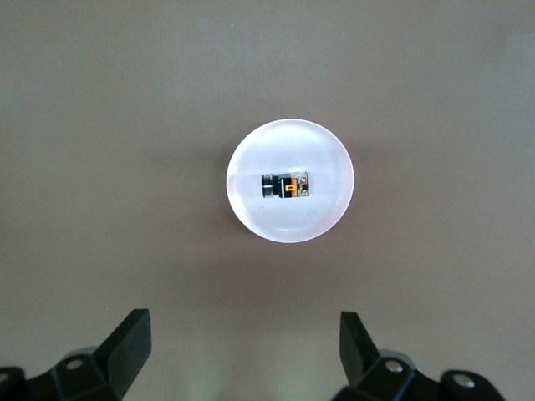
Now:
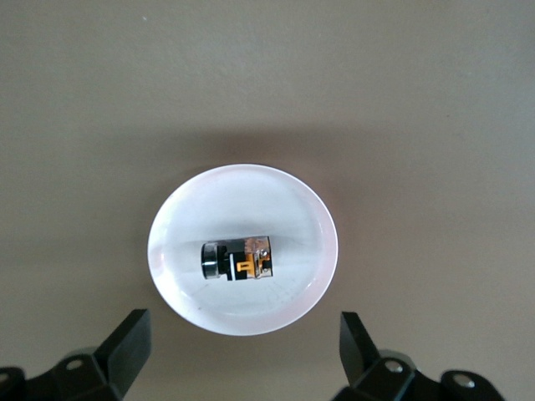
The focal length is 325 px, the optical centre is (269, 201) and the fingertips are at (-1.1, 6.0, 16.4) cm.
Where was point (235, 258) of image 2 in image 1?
[284, 181]
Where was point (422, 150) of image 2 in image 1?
[414, 113]
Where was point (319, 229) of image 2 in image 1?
[341, 168]
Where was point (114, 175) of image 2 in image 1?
[206, 127]
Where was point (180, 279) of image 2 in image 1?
[244, 201]
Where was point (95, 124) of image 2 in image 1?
[195, 93]
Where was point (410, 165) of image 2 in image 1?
[406, 124]
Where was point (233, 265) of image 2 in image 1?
[283, 186]
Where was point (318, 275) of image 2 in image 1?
[339, 201]
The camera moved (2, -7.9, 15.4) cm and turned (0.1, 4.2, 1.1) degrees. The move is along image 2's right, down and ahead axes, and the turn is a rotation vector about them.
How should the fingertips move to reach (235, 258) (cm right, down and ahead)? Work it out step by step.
In image 1: (284, 181)
Lens distortion: small
With the camera's turn undone = (284, 181) rotated by (-0.1, -4.2, -1.1) degrees = (260, 182)
Parallax in y = 182 - 258 = -76 px
Pixels from centre = 182 - 201 = -19 px
Depth = (focal length * move down - pixels from centre * move ahead) / parallax = (325 * (-7.9) - (-19) * 15.4) / (-76) = (-2567.5 - (-292.6)) / (-76) = -2274.9 / (-76) = 29.9 cm
Right of the camera = (x - centre x) * depth / focal length = (235 - 269) * 29.9 / 325 = -3.1 cm
Down from the camera = (y - centre y) * depth / focal length = (258 - 201) * 29.9 / 325 = 5.2 cm
From the fingertips = (right, down, depth) - fingertips = (-3.1, 5.2, 29.9) - (-1.1, 6.0, 16.4) = (-2.0, -0.8, 13.5) cm
If I closed now, would that point be between the fingertips? no
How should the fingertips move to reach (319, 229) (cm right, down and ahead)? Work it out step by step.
In image 1: (341, 168)
Lens distortion: small
With the camera's turn undone = (341, 168) rotated by (-0.1, -4.2, -1.1) degrees = (316, 168)
Parallax in y = 168 - 229 = -61 px
Pixels from centre = 168 - 201 = -33 px
Depth = (focal length * move down - pixels from centre * move ahead) / parallax = (325 * (-7.9) - (-33) * 15.4) / (-61) = (-2567.5 - (-508.2)) / (-61) = -2059.3 / (-61) = 33.8 cm
Right of the camera = (x - centre x) * depth / focal length = (319 - 269) * 33.8 / 325 = 5.2 cm
Down from the camera = (y - centre y) * depth / focal length = (229 - 201) * 33.8 / 325 = 2.9 cm
From the fingertips = (right, down, depth) - fingertips = (5.2, 2.9, 33.8) - (-1.1, 6.0, 16.4) = (6.3, -3.1, 17.4) cm
If I closed now, would that point be between the fingertips? no
